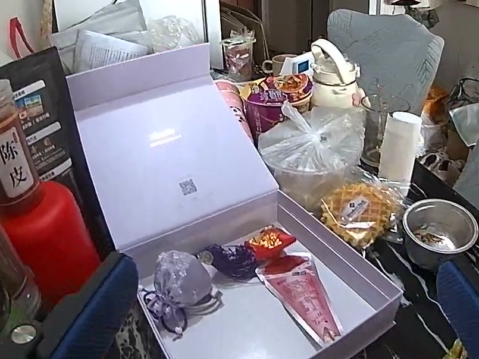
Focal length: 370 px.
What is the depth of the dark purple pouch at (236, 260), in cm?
43.9
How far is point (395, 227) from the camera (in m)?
0.463
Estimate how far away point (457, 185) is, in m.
0.767
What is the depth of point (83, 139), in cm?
43.9
